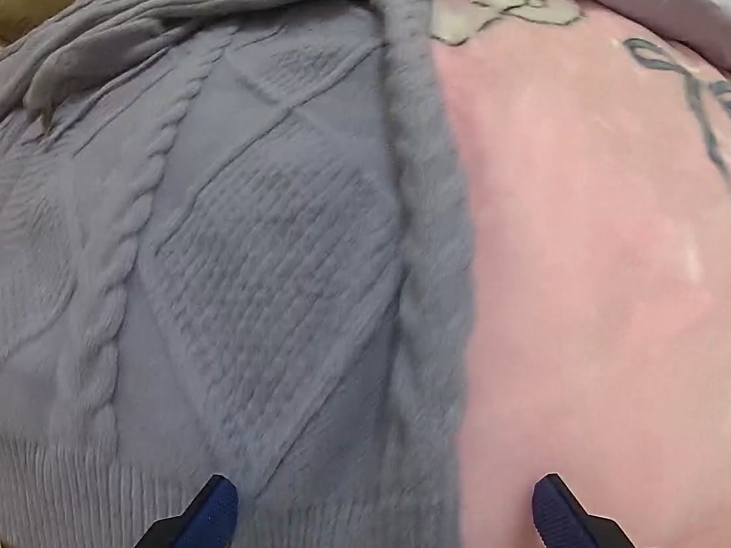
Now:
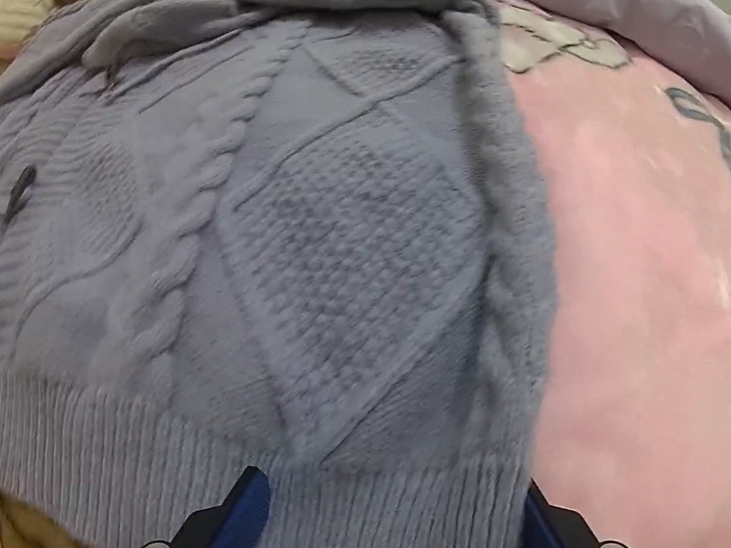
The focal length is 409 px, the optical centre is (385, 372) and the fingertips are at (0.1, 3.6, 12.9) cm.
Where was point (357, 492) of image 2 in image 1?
[291, 527]
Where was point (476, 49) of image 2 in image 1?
[394, 31]
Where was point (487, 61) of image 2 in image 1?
[404, 43]
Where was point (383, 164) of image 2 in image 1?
[292, 181]
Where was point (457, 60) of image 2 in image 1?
[379, 45]
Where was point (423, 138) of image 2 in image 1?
[338, 141]
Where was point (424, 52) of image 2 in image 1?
[345, 42]
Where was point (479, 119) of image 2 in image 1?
[395, 111]
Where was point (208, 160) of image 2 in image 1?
[129, 205]
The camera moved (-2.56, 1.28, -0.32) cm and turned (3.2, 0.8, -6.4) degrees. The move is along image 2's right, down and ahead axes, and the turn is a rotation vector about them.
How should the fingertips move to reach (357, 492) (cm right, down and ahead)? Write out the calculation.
Same point in image 1: (291, 527)
Lens distortion: too large to triangulate
Depth by eye ≈ 10.4 cm
Right of the camera = (x − centre x) × depth / focal length = (357 − 385) × 10.4 / 409 = -0.7 cm
Down from the camera = (y − centre y) × depth / focal length = (492 − 372) × 10.4 / 409 = 3.1 cm
Offset = (right, down, depth) − fingertips = (-0.7, 3.1, 10.4) − (0.1, 3.6, 12.9) = (-0.8, -0.5, -2.5) cm
Between the fingers? maybe
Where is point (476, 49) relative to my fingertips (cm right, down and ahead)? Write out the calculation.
Same point in image 1: (394, 31)
Lens distortion: too large to triangulate
Depth by eye ≈ 17.6 cm
Right of the camera ≈ 5.2 cm
Down from the camera ≈ -18.6 cm
Offset = (right, down, depth) − fingertips = (5.2, -18.6, 17.6) − (0.1, 3.6, 12.9) = (5.1, -22.2, 4.7) cm
Between the fingers? no
